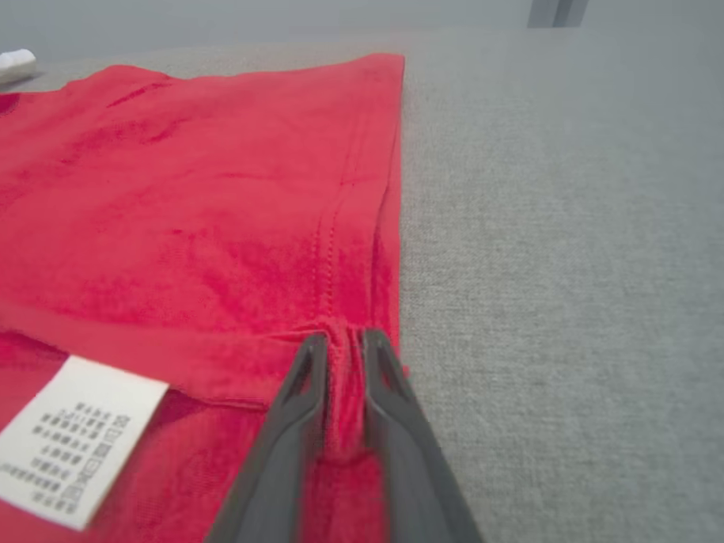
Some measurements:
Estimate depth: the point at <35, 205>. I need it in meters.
0.139 m
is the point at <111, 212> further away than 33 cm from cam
no
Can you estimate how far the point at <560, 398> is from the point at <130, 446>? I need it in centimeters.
10.2 cm
